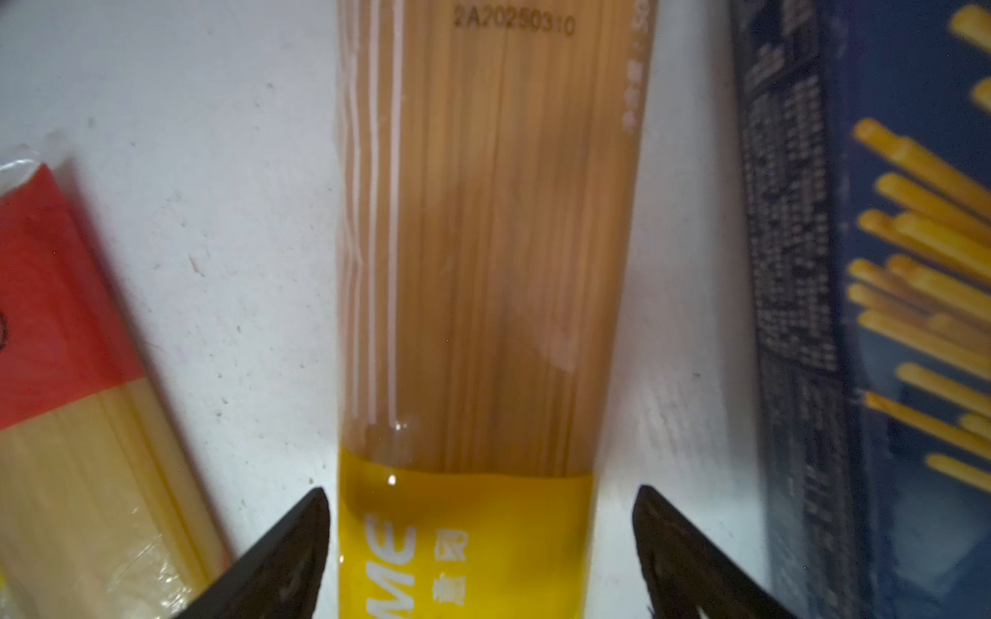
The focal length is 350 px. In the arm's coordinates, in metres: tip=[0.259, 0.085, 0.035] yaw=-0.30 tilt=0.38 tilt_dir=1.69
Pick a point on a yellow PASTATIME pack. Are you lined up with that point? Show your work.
Yellow PASTATIME pack: at (452, 544)
Spot straight below the gripper: (482, 506)
Offset right in the image ≈ -0.005 m
Offset up in the image ≈ -0.001 m
Image right, in the arm's axes = (cos(yaw), sin(yaw)) = (cos(-0.30), sin(-0.30)) = (0.955, -0.296)
Image up, in the arm's axes = (-sin(yaw), cos(yaw)) = (0.296, 0.955)
Move = offset right * image right + offset up * image up = -0.005 * (0.955, -0.296) + (-0.001) * (0.296, 0.955) = (-0.005, 0.001) m
Target = tip + move = (0.259, 0.085) + (-0.005, 0.001) = (0.254, 0.086) m
Distance to move = sqrt((-0.005)^2 + 0.001^2) = 0.005 m
Lined up (within 0.02 m)? 0.005 < 0.02, so yes
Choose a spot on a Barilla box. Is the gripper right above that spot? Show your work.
Barilla box: at (865, 82)
Spot straight below the gripper: (482, 506)
Offset right in the image ≈ 0.072 m
Offset up in the image ≈ 0.091 m
Image right, in the arm's axes = (cos(yaw), sin(yaw)) = (cos(-0.30), sin(-0.30)) = (0.955, -0.296)
Image up, in the arm's axes = (-sin(yaw), cos(yaw)) = (0.296, 0.955)
Move = offset right * image right + offset up * image up = 0.072 * (0.955, -0.296) + 0.091 * (0.296, 0.955) = (0.096, 0.066) m
Target = tip + move = (0.259, 0.085) + (0.096, 0.066) = (0.355, 0.151) m
Distance to move = sqrt(0.096^2 + 0.066^2) = 0.116 m
Lined up (within 0.02 m)? 0.116 >= 0.02, so no
